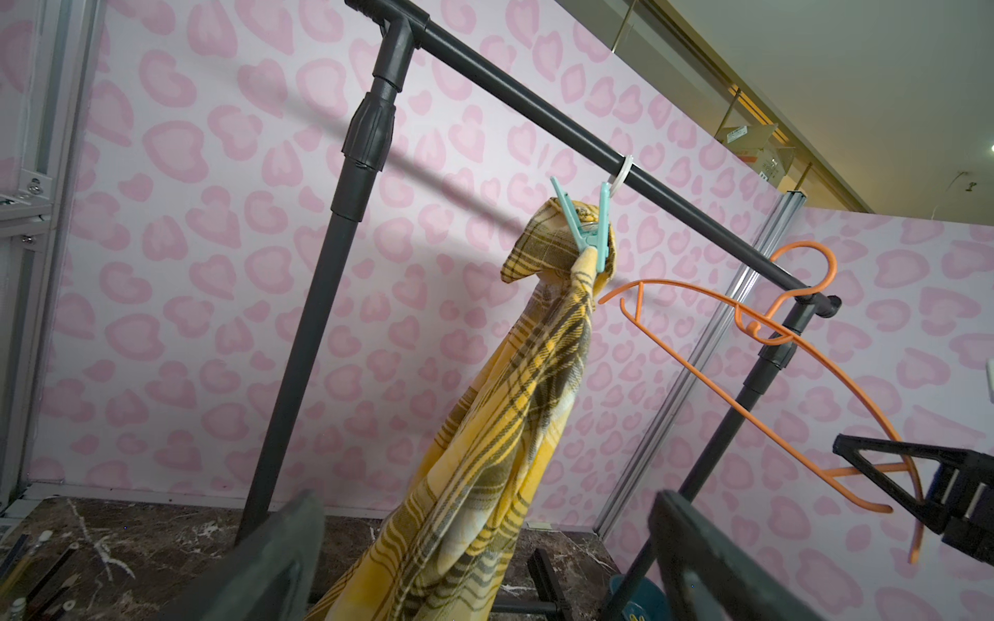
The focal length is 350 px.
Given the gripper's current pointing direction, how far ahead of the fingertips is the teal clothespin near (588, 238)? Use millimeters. 174
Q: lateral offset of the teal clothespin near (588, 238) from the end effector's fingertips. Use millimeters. right by 71
